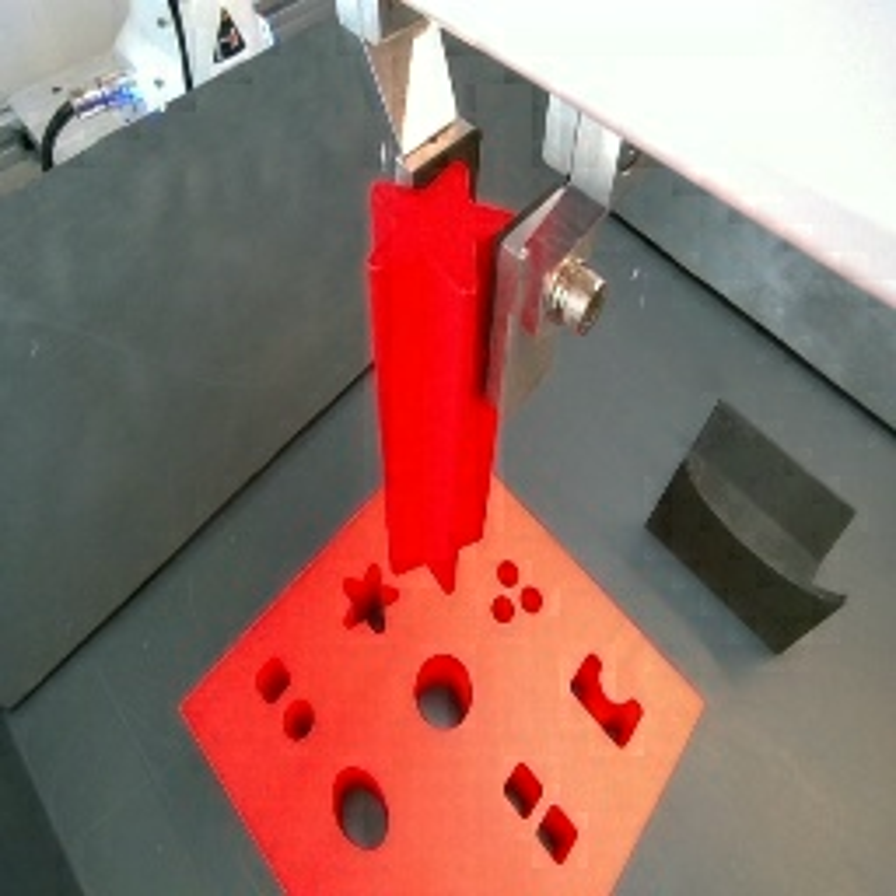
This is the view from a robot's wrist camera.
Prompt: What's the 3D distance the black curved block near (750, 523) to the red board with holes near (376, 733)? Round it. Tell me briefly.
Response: approx 0.33 meters

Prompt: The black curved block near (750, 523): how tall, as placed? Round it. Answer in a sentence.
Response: I'd say 0.06 meters.

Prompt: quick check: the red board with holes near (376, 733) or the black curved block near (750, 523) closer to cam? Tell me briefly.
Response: Going with the red board with holes.

